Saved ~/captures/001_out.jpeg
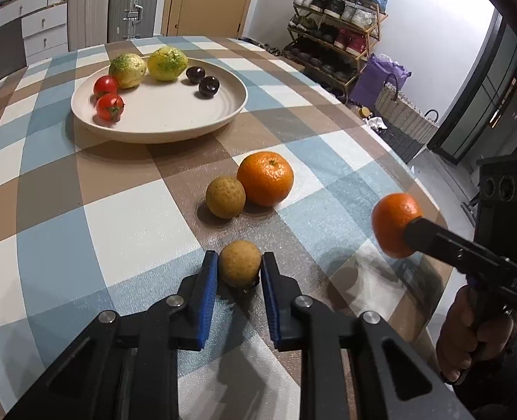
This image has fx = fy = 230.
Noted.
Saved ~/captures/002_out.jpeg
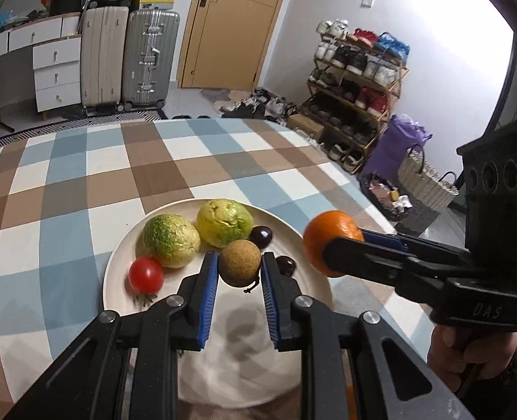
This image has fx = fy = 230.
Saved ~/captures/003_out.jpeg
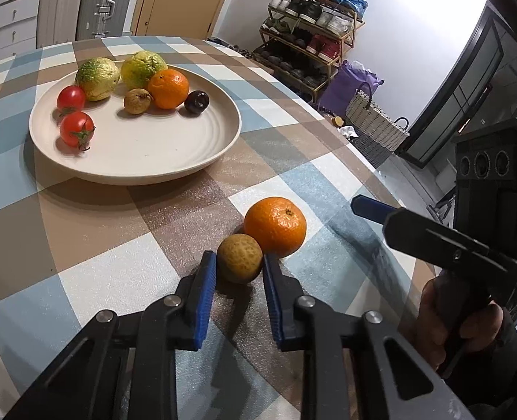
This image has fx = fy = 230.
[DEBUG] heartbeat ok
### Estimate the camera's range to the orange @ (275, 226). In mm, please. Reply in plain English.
About 133 millimeters.

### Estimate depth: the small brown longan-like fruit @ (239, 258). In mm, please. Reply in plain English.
Close to 118 millimeters.

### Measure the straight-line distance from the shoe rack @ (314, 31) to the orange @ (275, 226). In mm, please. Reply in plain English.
Somewhere around 1696 millimeters.

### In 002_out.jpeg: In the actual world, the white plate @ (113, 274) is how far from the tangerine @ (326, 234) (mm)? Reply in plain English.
About 159 millimeters apart.

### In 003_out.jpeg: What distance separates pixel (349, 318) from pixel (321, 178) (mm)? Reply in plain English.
About 192 millimeters, straight-line.

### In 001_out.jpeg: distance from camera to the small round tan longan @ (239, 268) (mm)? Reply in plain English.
About 118 millimeters from the camera.

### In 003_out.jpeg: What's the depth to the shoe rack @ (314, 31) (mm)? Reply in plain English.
It's about 1191 millimeters away.

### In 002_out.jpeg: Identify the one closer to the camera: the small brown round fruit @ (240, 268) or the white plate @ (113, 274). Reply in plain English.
the small brown round fruit

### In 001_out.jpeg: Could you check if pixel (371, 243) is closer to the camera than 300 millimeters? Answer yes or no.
Yes.

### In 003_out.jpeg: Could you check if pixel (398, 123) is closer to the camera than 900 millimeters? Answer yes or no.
No.

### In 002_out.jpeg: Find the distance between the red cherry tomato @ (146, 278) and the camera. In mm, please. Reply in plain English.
150 millimeters or so.

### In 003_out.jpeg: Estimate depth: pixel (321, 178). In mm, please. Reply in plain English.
I'd say 248 millimeters.

